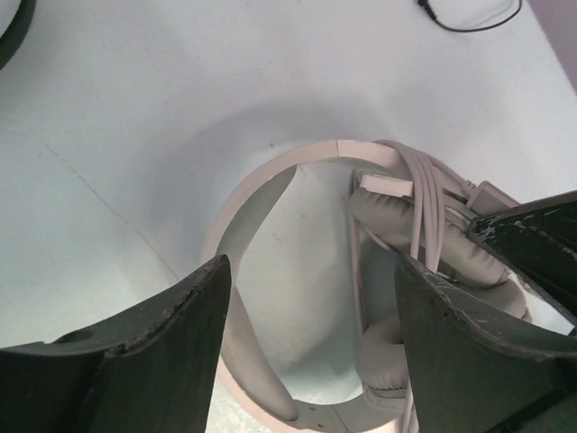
If a crop mistakenly cut the white headset near (414, 200) out of the photo, which half was kept, right or left? left
Mirror this picture across its horizontal midline: is the ear cup near (382, 212) now right or left of centre? right
